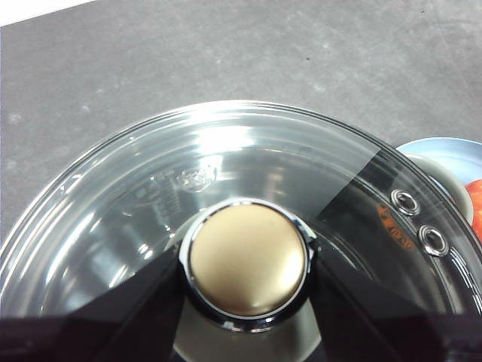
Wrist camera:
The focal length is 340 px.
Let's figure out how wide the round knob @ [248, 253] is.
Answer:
1.5 inches
